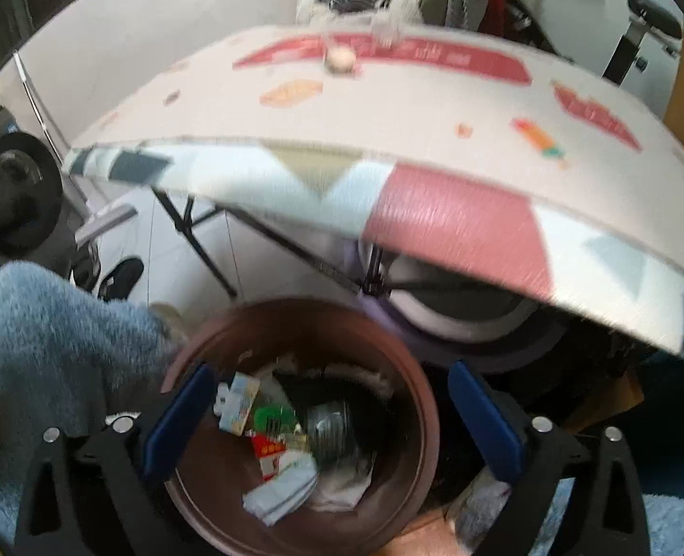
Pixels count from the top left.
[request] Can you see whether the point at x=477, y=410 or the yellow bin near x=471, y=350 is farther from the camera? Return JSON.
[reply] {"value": null}
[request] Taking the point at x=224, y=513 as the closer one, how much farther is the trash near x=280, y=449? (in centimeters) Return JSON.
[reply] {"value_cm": 10.8}
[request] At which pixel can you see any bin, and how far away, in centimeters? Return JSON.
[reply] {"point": [424, 416], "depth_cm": 21.2}
